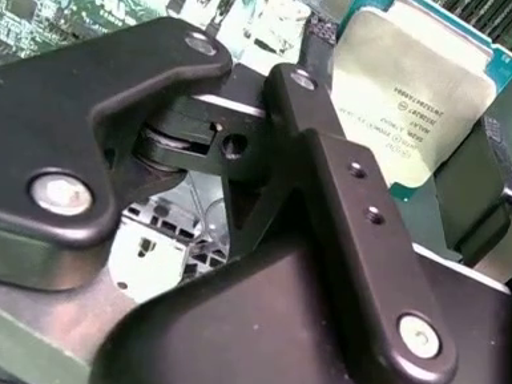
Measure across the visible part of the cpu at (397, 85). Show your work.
True size ~ 4.0 cm
Edge pixels: (336, 45), (468, 132)
Apparent size = sqrt((468 - 336)**2 + (132 - 45)**2) = 158 px
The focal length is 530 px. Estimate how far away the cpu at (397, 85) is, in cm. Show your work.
Distance from the camera = focal length * true size / apparent size = 530 * 4.0 / 158 = 13.4 cm
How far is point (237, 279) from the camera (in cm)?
6.5
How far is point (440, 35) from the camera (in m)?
0.12
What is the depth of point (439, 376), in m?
0.06
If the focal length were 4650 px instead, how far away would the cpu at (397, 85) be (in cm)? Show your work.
Distance from the camera = focal length * true size / apparent size = 4650 * 4.0 / 158 = 117.7 cm
